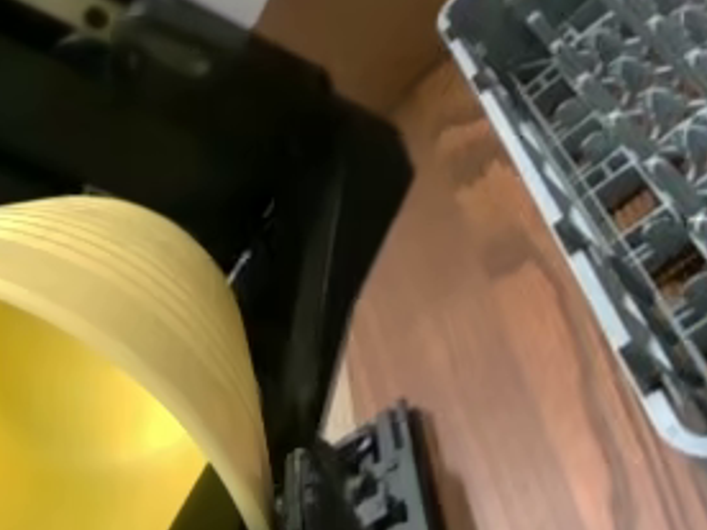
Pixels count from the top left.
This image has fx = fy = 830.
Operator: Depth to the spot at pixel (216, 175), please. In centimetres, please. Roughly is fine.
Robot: That's 18 cm.
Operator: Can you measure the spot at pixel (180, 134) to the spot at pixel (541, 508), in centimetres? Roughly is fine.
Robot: Around 38 cm.
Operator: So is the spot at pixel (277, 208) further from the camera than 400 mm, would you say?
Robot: No
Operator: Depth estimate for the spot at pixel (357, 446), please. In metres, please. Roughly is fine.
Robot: Estimated at 0.59 m.
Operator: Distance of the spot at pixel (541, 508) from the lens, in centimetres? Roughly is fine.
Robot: The depth is 49 cm.
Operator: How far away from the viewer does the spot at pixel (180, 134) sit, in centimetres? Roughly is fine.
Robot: Depth: 18 cm.
